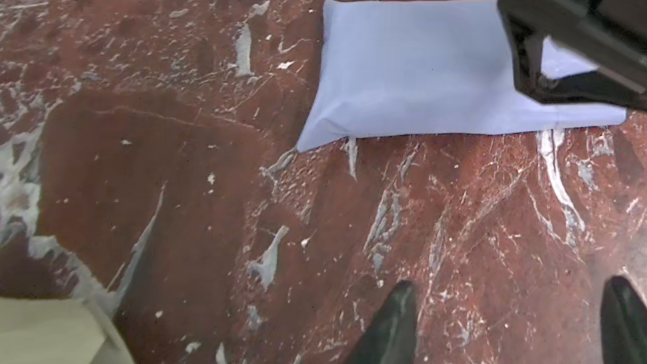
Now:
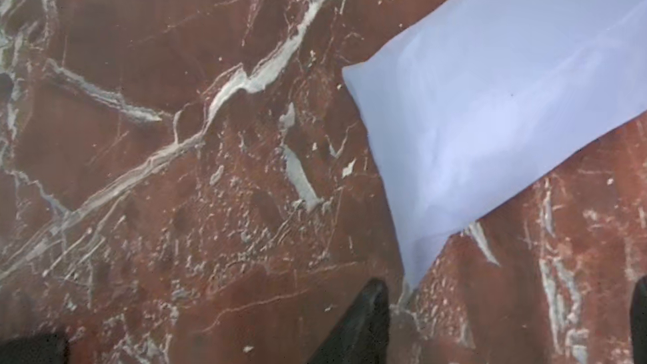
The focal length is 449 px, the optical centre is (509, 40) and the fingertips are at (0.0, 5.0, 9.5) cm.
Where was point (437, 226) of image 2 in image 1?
[324, 131]
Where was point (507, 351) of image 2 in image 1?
[328, 236]
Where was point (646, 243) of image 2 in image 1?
[457, 213]
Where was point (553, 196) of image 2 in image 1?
[416, 156]
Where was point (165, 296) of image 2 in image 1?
[76, 71]
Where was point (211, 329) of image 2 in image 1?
[102, 114]
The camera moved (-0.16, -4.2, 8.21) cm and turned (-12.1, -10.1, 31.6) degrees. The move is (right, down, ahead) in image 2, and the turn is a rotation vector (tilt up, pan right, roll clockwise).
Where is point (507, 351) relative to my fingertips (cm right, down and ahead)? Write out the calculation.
Same point in image 1: (328, 236)
Lens distortion: small
Corrected for the turn = (328, 236) rotated by (12.1, 10.1, -31.6) degrees = (511, 168)
Disparity in y = 168 - 351 = -183 px
Pixels from centre = 168 - 40 = 128 px
Depth = (focal length * move down - pixels from centre * move ahead) / disparity = (449 * (-4.2) - 128 * 8.21) / (-183) = (-1885.8 - 1050.88) / (-183) = -2936.68 / (-183) = 16.0 cm
Right of the camera ≈ -0.1 cm
Down from the camera ≈ 10.4 cm
Offset = (right, down, depth) - fingertips = (-0.1, 10.4, 16.0) - (0.0, 5.0, 9.5) = (-0.1, 5.4, 6.5) cm
Between the fingers? no
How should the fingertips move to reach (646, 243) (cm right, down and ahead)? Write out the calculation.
Same point in image 1: (457, 213)
Lens distortion: small
Corrected for the turn = (457, 213) rotated by (12.1, 10.1, -31.6) degrees = (603, 97)
Disparity in y = 97 - 243 = -146 px
Pixels from centre = 97 - 40 = 57 px
Depth = (focal length * move down - pixels from centre * move ahead) / disparity = (449 * (-4.2) - 57 * 8.21) / (-146) = (-1885.8 - 467.97) / (-146) = -2353.77 / (-146) = 16.1 cm
Right of the camera ≈ 4.9 cm
Down from the camera ≈ 6.9 cm
Offset = (right, down, depth) - fingertips = (4.9, 6.9, 16.1) - (0.0, 5.0, 9.5) = (4.9, 1.9, 6.6) cm
Between the fingers? no
